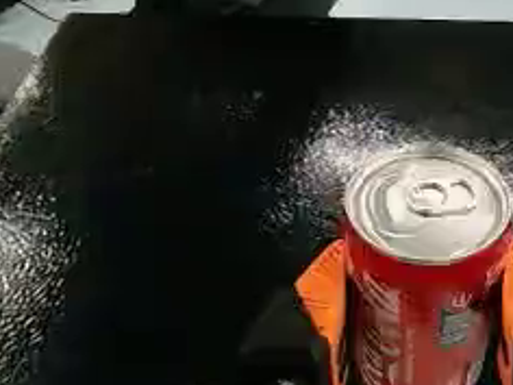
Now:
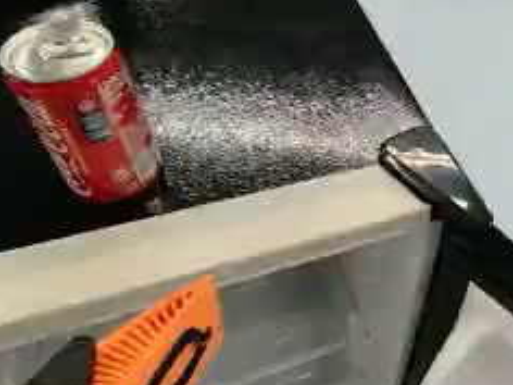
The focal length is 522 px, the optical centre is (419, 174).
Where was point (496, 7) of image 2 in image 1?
out of view
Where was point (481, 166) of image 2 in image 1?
out of view
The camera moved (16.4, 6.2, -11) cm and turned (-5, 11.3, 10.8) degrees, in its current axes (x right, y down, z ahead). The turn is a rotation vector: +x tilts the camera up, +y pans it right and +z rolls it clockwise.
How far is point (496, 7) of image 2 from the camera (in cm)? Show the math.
In image 1: out of view, so can't triangulate
Depth by eye ≈ 214.3 cm
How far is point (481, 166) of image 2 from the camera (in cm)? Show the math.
In image 1: out of view, so can't triangulate
Depth by eye ≈ 155.0 cm
